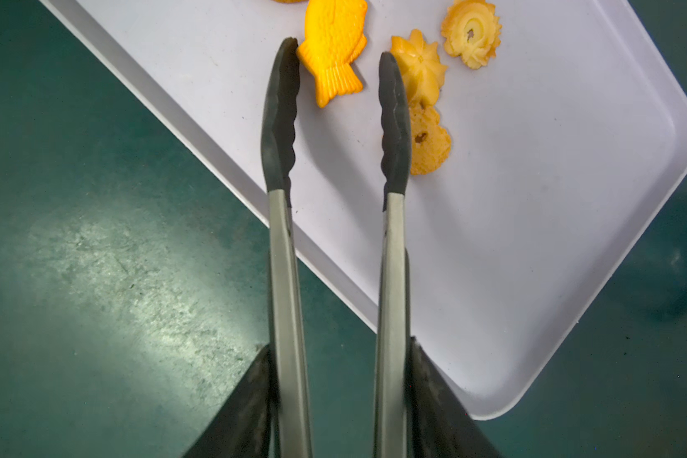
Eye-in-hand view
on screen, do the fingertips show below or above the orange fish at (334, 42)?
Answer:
Below.
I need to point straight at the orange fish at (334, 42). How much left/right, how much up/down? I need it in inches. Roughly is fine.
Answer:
0 in left, 4 in up.
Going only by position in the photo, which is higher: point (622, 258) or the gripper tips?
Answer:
Point (622, 258).
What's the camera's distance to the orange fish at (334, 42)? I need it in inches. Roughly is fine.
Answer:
Approx. 6 in.
